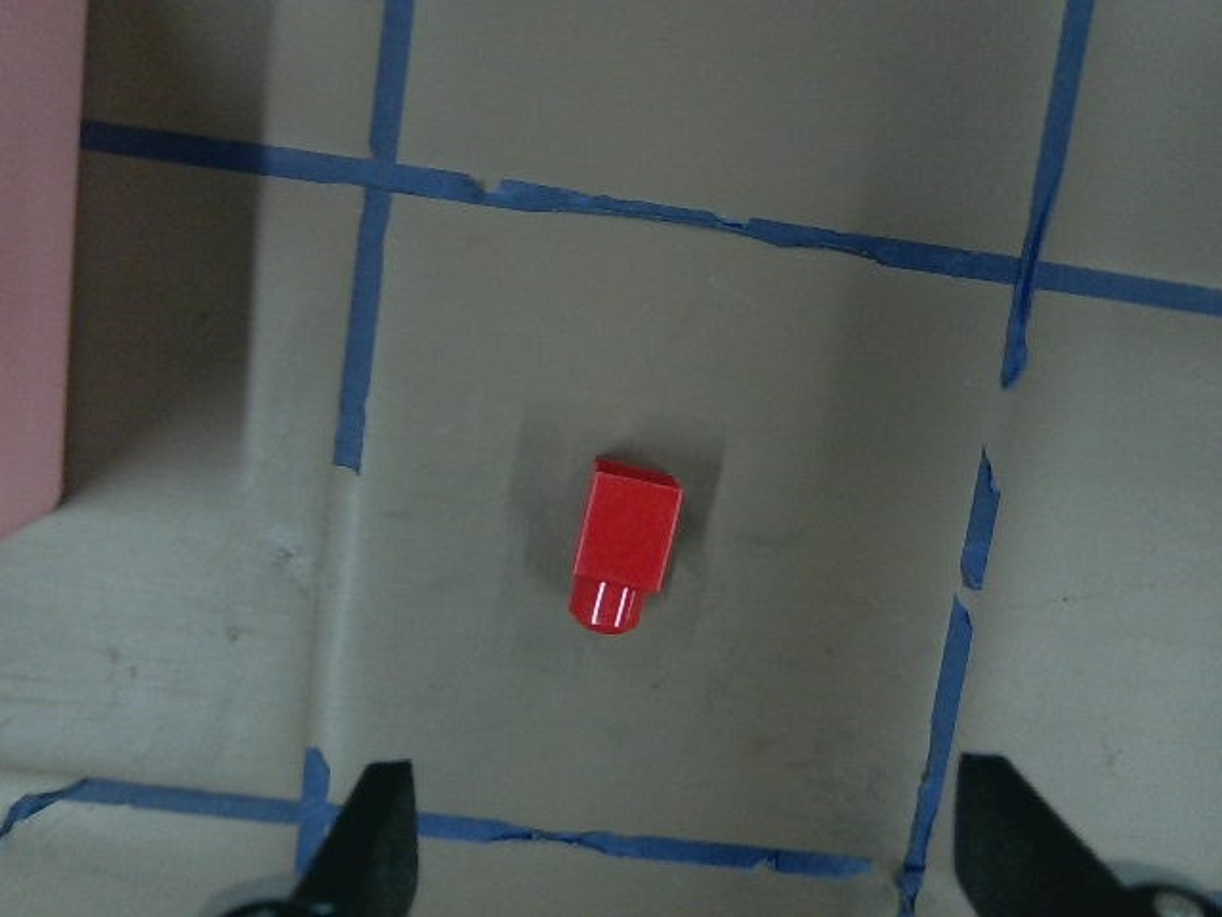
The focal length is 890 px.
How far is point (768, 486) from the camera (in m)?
0.33
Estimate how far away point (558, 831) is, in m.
0.35
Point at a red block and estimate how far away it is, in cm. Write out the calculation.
Pixel: (625, 543)
Opposite edges: (604, 633), (642, 469)
Apparent size = √((642 - 604)² + (633 - 469)²) = 168 px
Physical size ≈ 5.9 cm
Depth = focal length × physical size / apparent size = 890 × 5.9 / 168 = 31.3 cm
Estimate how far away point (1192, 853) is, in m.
0.36
